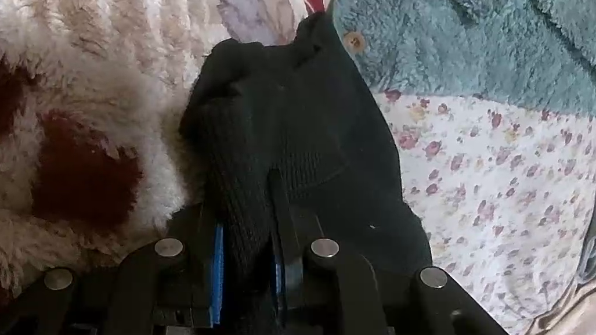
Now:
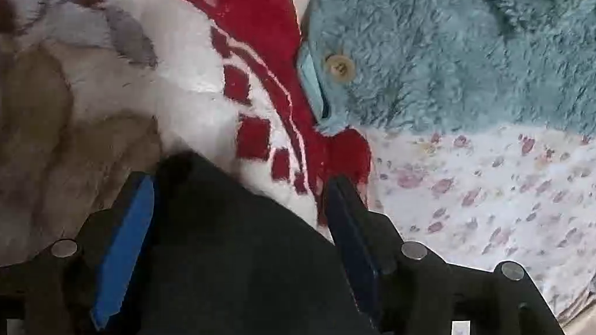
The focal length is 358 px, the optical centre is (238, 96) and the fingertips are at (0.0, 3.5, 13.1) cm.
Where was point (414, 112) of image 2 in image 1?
[408, 71]
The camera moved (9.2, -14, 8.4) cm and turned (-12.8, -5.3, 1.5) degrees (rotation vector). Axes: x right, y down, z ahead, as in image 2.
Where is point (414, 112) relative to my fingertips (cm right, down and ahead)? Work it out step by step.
Same point in image 1: (408, 71)
Lens distortion: noticeable, but triangulation still works here
Corrected for the turn = (408, 71) rotated by (12.8, 5.3, -1.5) degrees = (458, -21)
Shift in y = -21 - 112 = -133 px
Pixels from centre = -21 - 96 = -117 px
Depth = (focal length * move down - pixels from centre * move ahead) / shift = (358 * (-14) - (-117) * 8.4) / (-133) = (-5012 - (-982.8)) / (-133) = -4029.2 / (-133) = 30.3 cm
Right of the camera ~ 16.2 cm
Down from the camera ~ 1.6 cm
Offset = (right, down, depth) - fingertips = (16.2, 1.6, 30.3) - (0.0, 3.5, 13.1) = (16.2, -1.9, 17.2) cm
Would the fingertips close on that exact spot? no
